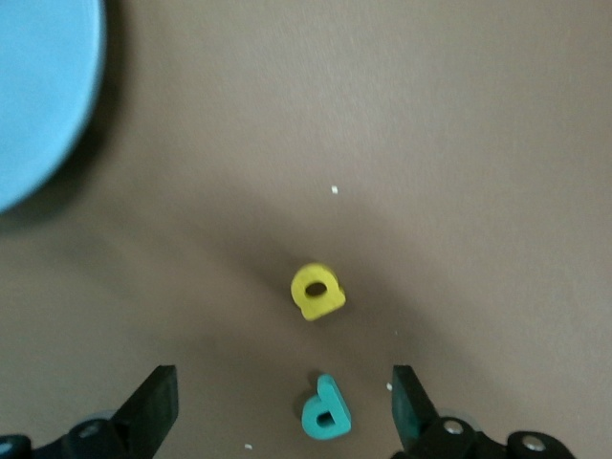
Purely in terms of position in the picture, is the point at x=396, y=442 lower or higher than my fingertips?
In the picture, the point at x=396, y=442 appears lower than the fingertips.
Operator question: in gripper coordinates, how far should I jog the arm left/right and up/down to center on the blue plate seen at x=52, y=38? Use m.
The gripper should go 0.11 m to the left and 0.15 m up.
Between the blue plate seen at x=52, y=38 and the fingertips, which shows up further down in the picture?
The fingertips are further down in the picture.
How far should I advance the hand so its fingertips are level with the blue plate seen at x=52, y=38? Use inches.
Around 1 in to go.
